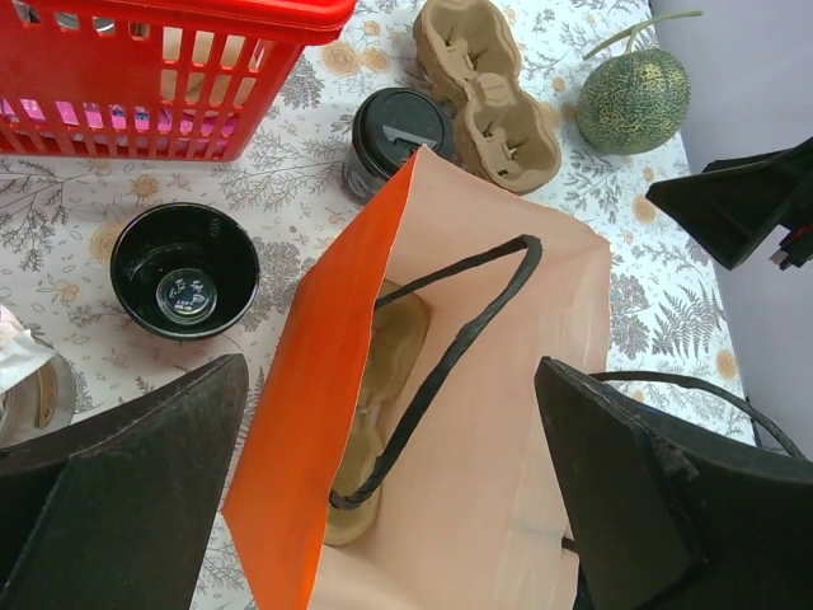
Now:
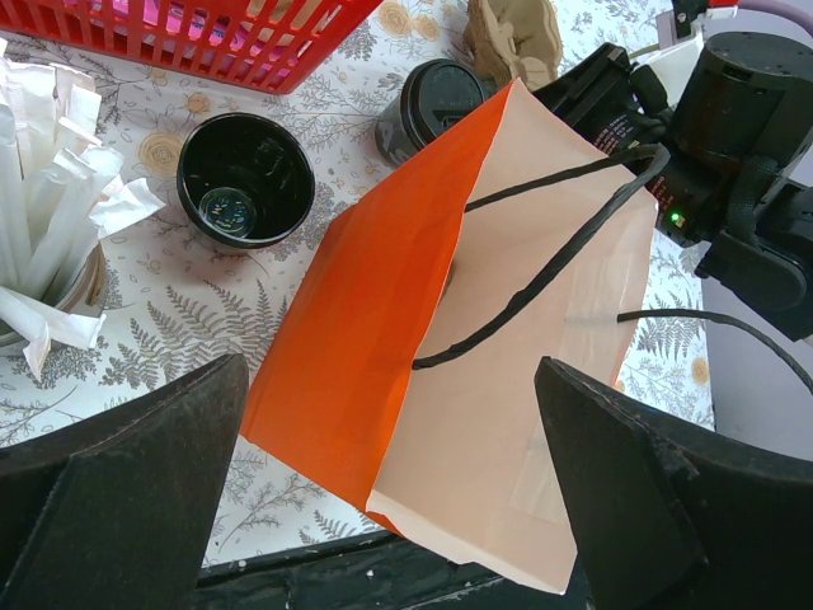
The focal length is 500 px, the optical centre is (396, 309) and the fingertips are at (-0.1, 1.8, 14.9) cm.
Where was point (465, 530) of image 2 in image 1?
out of view
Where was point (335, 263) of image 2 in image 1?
[296, 336]
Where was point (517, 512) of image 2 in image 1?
[500, 604]
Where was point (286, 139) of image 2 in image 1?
[222, 217]
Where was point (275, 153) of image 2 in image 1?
[215, 233]
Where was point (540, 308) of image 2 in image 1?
[510, 362]
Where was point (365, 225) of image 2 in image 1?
[315, 297]
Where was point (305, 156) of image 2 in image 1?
[244, 234]
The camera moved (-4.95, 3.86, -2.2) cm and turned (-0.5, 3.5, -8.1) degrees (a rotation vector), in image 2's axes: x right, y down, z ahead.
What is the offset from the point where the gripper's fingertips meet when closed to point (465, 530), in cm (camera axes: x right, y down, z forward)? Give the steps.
Match in image 1: out of view, so can't triangulate
Depth by eye ≈ 28.7 cm
Right of the camera = (x - centre x) * depth / focal length = (465 - 396) * 28.7 / 500 = 4.0 cm
Down from the camera = (y - centre y) * depth / focal length = (530 - 309) * 28.7 / 500 = 12.7 cm
From the fingertips = (right, down, depth) - fingertips = (4.0, 12.7, 28.7) - (-0.1, 1.8, 14.9) = (4.1, 10.9, 13.8) cm
Between the fingers? no
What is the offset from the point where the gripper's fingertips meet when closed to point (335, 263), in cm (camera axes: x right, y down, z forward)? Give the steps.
Match in image 1: (296, 336)
Lens distortion: small
With the camera's turn undone = (296, 336) rotated by (0.5, -3.5, 8.1) degrees = (261, 315)
Shift in x = 261 - 335 = -74 px
Pixels from centre = 261 - 396 = -135 px
Depth = (focal length * move right - pixels from centre * move ahead) / shift = (500 * (-4.95) - (-135) * (-2.2)) / (-74) = (-2475 - 297) / (-74) = -2772 / (-74) = 37.5 cm
Right of the camera = (x - centre x) * depth / focal length = (335 - 396) * 37.5 / 500 = -4.6 cm
Down from the camera = (y - centre y) * depth / focal length = (263 - 309) * 37.5 / 500 = -3.5 cm
From the fingertips = (right, down, depth) - fingertips = (-4.6, -3.5, 37.5) - (-0.1, 1.8, 14.9) = (-4.5, -5.3, 22.6) cm
Between the fingers? no
